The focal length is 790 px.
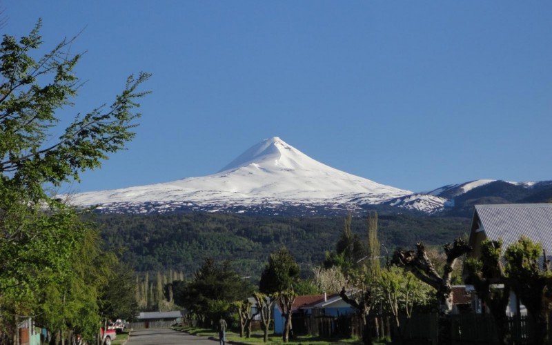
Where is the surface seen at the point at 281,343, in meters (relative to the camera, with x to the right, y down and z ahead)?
(0.33, 9.72, 45.19)

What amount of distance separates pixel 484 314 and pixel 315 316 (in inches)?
1046

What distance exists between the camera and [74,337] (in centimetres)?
4175

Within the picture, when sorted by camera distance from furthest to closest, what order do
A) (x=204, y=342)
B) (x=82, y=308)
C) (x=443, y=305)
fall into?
(x=204, y=342)
(x=82, y=308)
(x=443, y=305)

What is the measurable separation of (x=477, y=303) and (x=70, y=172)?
106 feet

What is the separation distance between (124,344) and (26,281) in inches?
1555

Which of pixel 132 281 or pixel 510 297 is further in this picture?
pixel 132 281

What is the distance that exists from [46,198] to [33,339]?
32006 mm

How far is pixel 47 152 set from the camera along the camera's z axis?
1534 cm

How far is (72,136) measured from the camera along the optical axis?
1548cm

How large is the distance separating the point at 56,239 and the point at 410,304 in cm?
3054

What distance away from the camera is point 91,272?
36156 mm

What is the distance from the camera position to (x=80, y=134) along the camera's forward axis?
1559cm

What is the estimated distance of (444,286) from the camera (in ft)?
86.1

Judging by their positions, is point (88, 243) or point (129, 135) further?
point (88, 243)

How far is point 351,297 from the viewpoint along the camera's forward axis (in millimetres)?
56375

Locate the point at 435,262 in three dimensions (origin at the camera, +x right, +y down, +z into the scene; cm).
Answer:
(1515, 854, 7525)

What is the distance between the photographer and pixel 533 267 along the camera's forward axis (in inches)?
957

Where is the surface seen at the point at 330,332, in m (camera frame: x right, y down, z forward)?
(3.53, 10.47, 51.78)

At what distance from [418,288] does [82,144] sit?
31.7 m

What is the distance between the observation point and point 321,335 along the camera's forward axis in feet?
174

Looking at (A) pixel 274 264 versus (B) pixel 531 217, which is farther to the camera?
(A) pixel 274 264

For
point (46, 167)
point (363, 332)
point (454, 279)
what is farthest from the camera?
point (454, 279)
